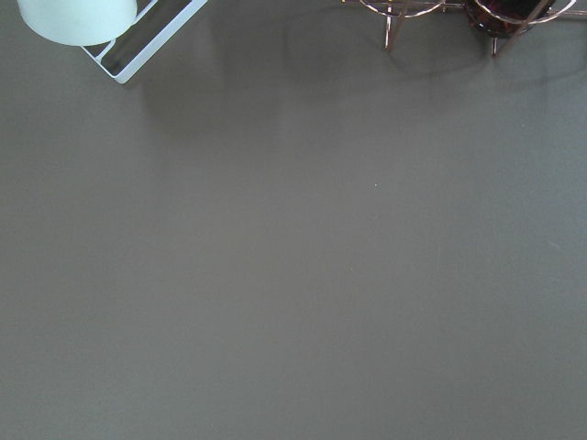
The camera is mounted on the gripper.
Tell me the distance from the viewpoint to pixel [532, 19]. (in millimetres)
305 millimetres
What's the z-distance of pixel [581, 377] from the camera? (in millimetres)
341 millimetres
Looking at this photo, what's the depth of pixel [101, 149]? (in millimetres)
374 millimetres
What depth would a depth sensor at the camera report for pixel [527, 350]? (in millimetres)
344 millimetres
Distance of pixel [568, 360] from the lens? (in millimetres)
342 millimetres
